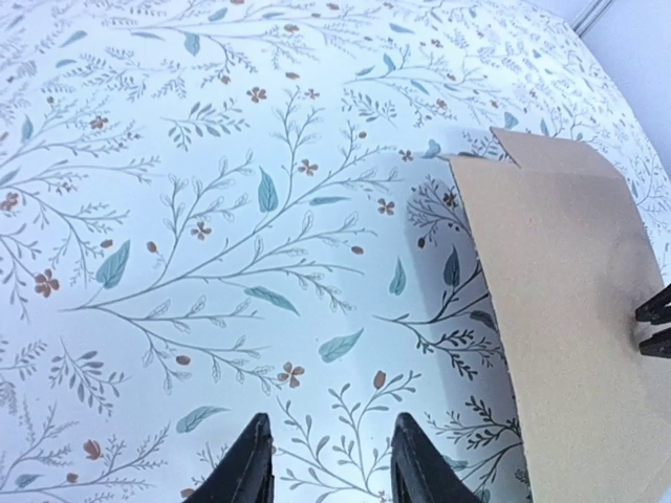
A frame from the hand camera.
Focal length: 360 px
Is it the case that the spot at <631, 364> lies farther from the camera than the spot at <185, 51>? Reply YES or NO.
NO

how far the spot at <631, 364> from the spot at <143, 124>
In millimeters, please.
~396 millimeters

Tell me the distance between the camera and the spot at <143, 124>. In millimeters, please.
~231 millimeters

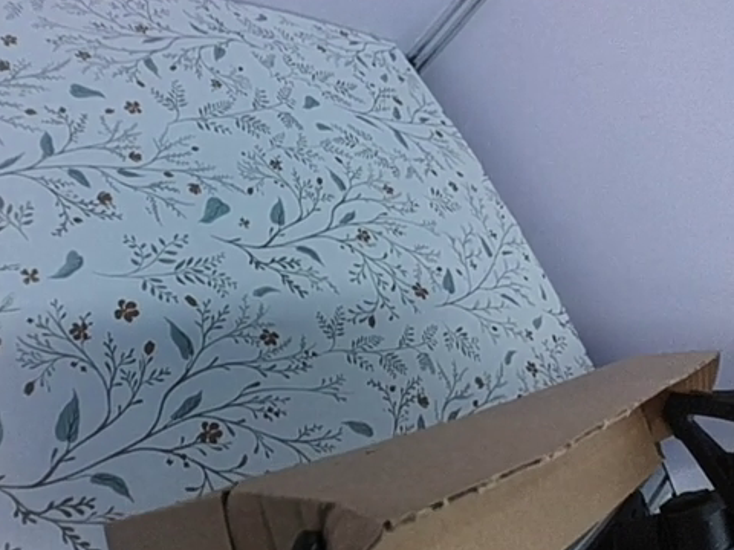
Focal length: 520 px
Is it the case that the spot at <413, 229> lies farther from the camera than the spot at <138, 419>? Reply YES or NO.
YES

how far the spot at <413, 229> from the spot at <441, 483>
In millimeters, please.
~458 millimeters

Tell me the distance between the camera and the spot at <659, 171>. In millimeters, please.
~608 millimeters

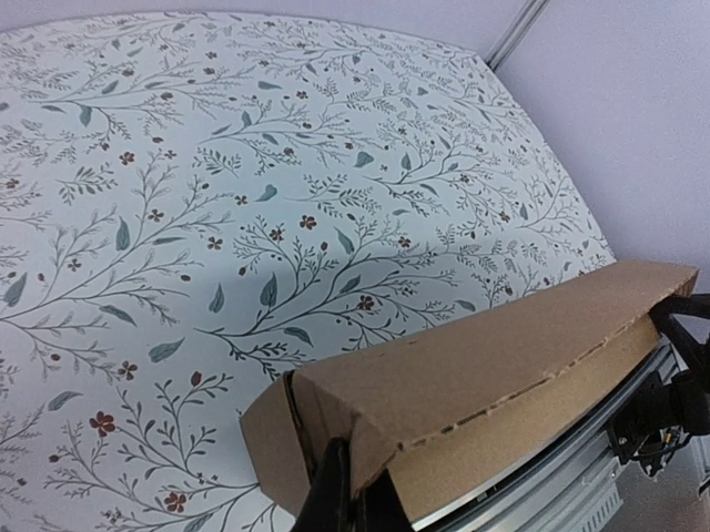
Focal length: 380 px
Is it the case that the spot at <193, 217> lies farther from the camera than the spot at <63, 490>? Reply YES or NO.
YES

how far the spot at <255, 497> from the spot at <63, 490>
In millimeters, please.
~146 millimeters

Tell me the distance between the camera and the spot at <145, 21>. In millimeters, please.
~435 millimeters

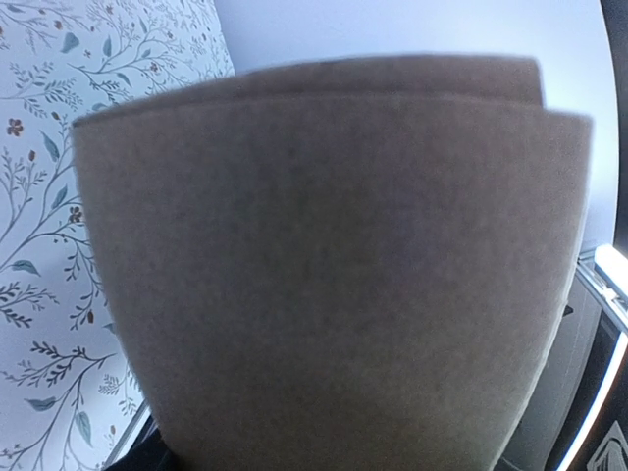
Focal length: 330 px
Is it the case that the spot at <79, 112> lies farther from the camera than the spot at <77, 395>? Reply YES or NO.
YES

how far the spot at <398, 25> from the spot at <77, 395>
In millimeters, please.
~809 millimeters

Tell me the distance between the camera and the spot at <510, 14>. In millimeters, please.
~551 millimeters

